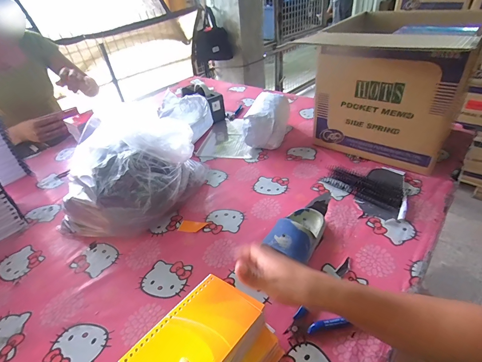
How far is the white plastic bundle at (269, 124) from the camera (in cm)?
84.3
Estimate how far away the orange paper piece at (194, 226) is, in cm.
58.4
